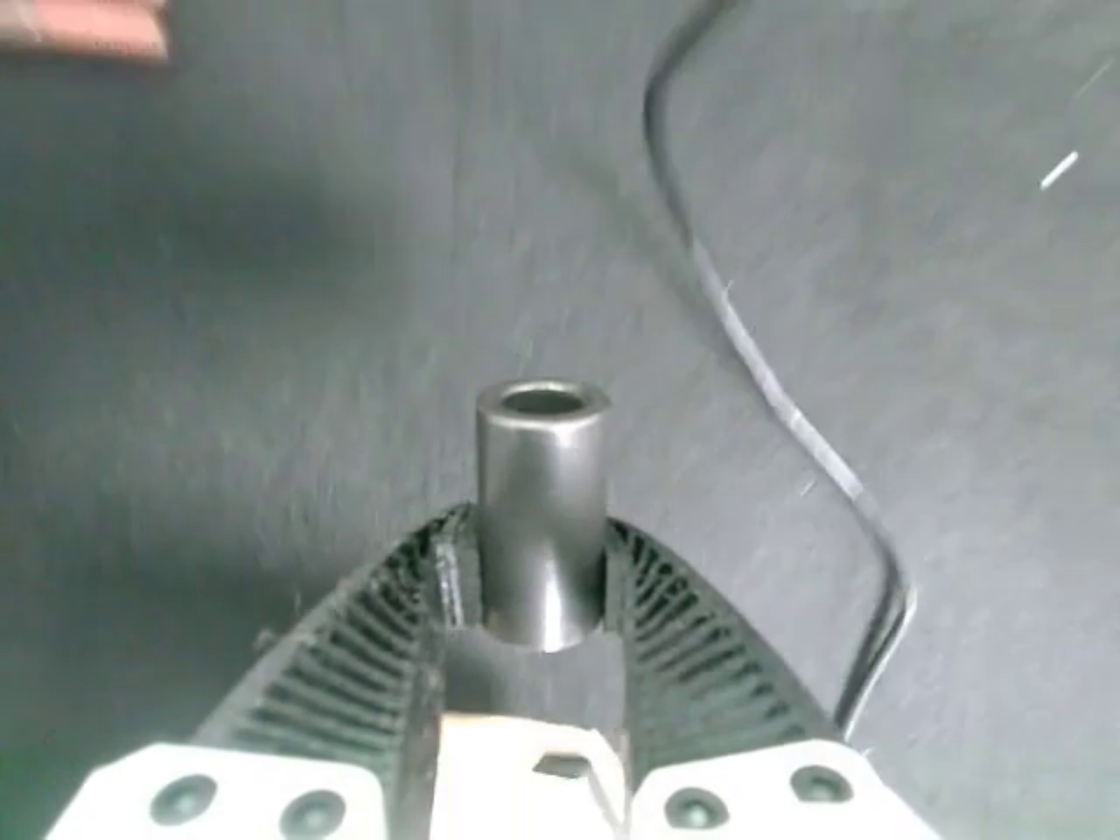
Measured across, the dark sleeve @ (545, 471) comes to 1.8cm.
The actual length of the dark sleeve @ (545, 471) is close to 4.1cm.
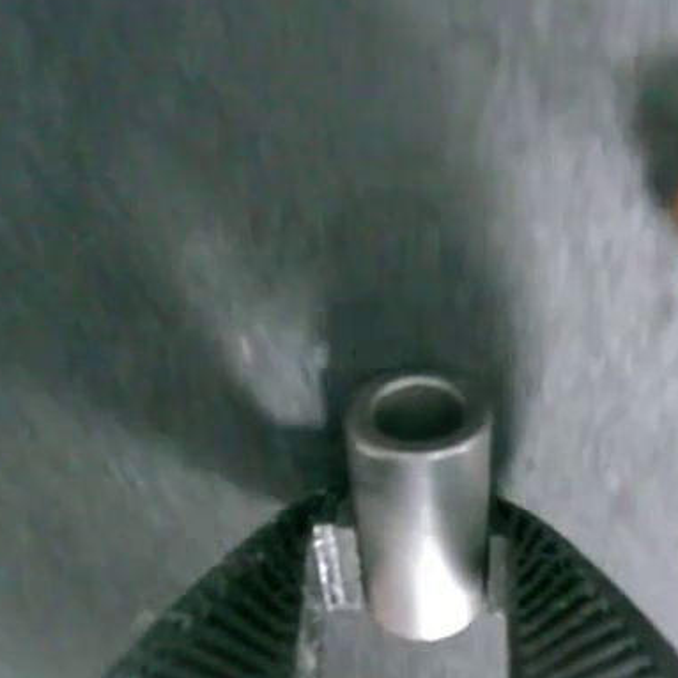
Measured across, the grey sleeve @ (422, 485) comes to 1.9cm.
The actual length of the grey sleeve @ (422, 485) is close to 4.1cm.
